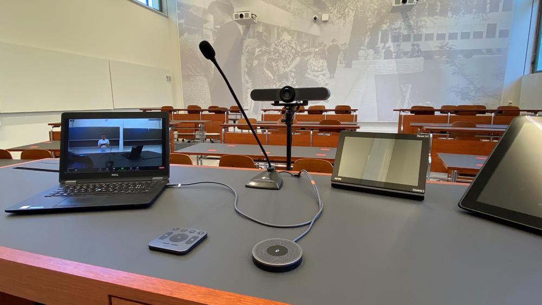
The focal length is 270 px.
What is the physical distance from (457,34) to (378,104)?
228cm

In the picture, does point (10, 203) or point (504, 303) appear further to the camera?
point (10, 203)

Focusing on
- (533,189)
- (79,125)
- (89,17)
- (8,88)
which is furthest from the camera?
(89,17)

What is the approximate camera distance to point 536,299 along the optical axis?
1.37 feet

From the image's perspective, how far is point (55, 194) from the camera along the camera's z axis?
0.87 metres

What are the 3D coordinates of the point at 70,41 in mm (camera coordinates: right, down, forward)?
(-4220, -2330, 5691)

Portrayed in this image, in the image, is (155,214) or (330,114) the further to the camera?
(330,114)

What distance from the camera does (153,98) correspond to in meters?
7.81

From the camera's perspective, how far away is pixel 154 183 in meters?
0.97

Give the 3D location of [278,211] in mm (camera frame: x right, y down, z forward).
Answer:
(23, 170, 776)

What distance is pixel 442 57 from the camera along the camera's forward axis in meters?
6.46

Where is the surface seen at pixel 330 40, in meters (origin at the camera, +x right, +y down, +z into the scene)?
(1.56, -2.95, 7.11)

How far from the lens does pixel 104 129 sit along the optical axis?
3.37ft

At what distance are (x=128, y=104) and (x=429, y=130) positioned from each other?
6.81 meters

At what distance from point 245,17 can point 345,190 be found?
759 cm

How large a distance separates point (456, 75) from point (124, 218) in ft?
25.4

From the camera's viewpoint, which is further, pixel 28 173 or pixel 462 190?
pixel 28 173

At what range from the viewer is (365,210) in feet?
2.55

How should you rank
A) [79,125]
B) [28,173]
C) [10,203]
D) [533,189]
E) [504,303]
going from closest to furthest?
[504,303] < [533,189] < [10,203] < [79,125] < [28,173]

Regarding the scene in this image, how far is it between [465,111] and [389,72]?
2.01m

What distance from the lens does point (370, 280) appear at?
1.54ft

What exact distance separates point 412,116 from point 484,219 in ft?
17.8

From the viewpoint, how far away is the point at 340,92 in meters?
7.24
